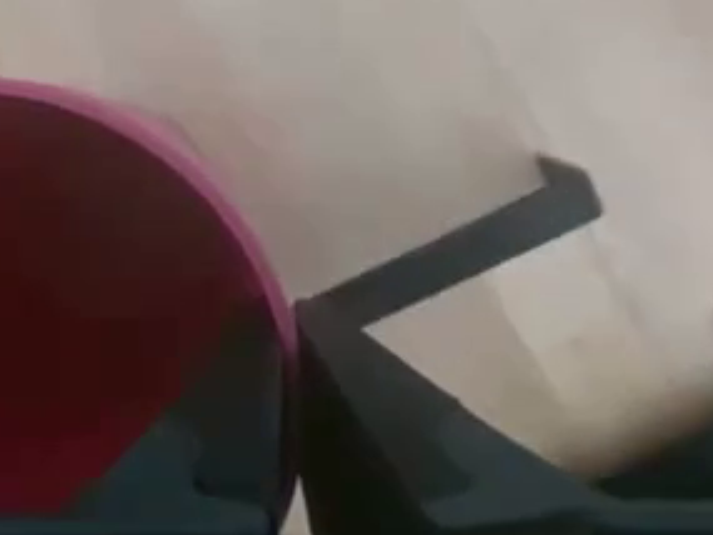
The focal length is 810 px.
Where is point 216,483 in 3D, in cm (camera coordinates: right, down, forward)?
(-1.1, 1.6, 6.2)

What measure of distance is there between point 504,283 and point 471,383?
0.049 m

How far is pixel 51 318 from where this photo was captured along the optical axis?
0.136 metres

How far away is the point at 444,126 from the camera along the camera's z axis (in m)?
0.223

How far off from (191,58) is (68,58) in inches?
1.31

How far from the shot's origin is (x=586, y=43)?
0.367 m

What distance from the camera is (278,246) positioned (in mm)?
227

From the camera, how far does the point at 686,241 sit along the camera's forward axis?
0.389 meters

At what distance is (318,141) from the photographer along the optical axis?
22.1 cm

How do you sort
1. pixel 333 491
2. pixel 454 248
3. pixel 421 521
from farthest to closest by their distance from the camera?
pixel 454 248 → pixel 333 491 → pixel 421 521

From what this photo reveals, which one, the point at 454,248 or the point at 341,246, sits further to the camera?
the point at 341,246

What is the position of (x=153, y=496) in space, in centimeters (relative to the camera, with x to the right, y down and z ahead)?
(-1.5, 1.7, 6.0)

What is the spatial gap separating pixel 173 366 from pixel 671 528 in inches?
4.20

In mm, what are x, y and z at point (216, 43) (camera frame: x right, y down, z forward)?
(-37, -59, 214)

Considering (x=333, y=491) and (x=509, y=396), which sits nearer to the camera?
(x=333, y=491)

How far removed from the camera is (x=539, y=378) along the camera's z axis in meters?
0.397

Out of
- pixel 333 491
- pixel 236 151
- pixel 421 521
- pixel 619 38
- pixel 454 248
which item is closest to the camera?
pixel 421 521

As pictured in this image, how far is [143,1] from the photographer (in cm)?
21.0

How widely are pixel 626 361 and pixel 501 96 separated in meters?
0.211

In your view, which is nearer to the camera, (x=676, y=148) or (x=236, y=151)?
(x=236, y=151)

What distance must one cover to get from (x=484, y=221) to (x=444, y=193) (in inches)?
1.46

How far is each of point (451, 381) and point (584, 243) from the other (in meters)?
0.085

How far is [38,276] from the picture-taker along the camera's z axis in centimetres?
13.3
